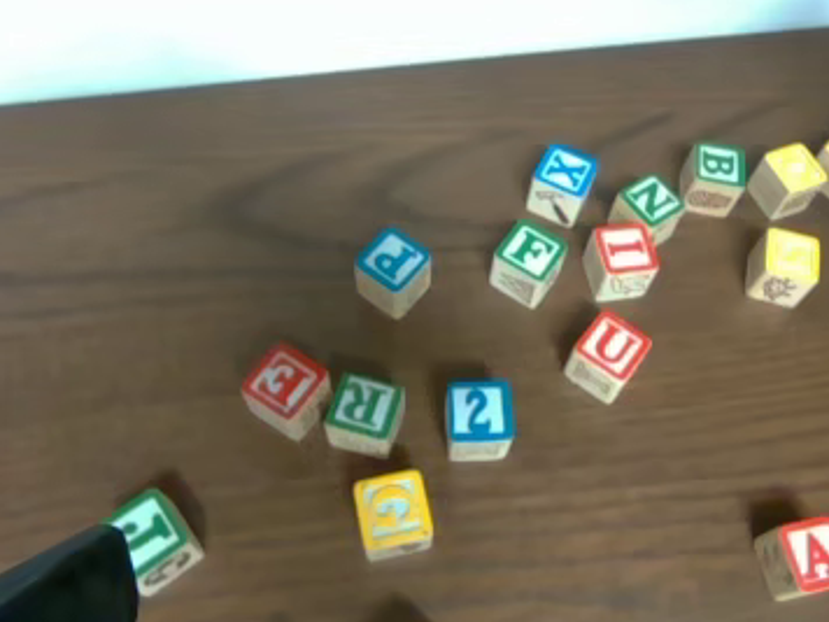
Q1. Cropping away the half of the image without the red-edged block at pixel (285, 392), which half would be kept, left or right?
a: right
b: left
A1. b

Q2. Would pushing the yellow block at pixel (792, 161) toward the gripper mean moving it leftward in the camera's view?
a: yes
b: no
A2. a

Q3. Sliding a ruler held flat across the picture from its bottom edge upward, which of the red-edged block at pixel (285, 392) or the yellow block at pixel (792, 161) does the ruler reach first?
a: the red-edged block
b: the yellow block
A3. a

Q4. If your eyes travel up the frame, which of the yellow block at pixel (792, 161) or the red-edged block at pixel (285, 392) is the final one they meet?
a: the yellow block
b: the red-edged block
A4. a

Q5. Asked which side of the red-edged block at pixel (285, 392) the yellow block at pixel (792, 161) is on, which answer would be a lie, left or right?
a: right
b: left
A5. b

